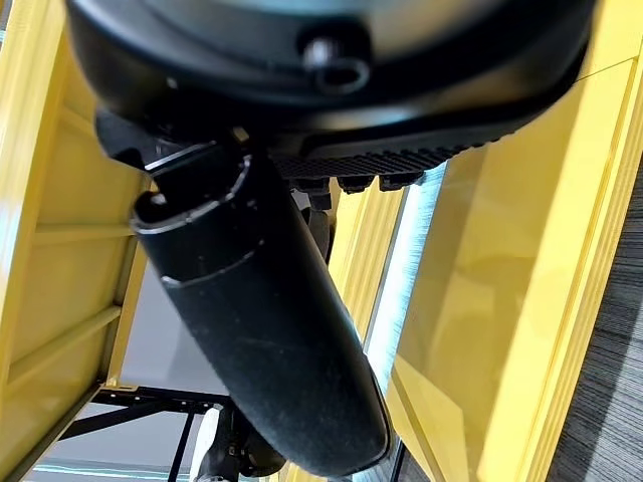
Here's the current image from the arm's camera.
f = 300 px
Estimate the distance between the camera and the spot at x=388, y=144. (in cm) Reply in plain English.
I'd estimate 6.6 cm.
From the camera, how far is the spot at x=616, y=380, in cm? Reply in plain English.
Roughly 55.7 cm from the viewpoint.
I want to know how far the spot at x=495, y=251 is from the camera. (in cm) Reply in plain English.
Around 63.4 cm.
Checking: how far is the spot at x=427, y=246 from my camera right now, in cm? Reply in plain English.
Close to 87.3 cm.
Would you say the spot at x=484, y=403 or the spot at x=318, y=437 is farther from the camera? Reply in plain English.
The spot at x=484, y=403 is deeper.
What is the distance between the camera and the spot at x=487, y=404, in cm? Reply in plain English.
It's about 57.8 cm away.
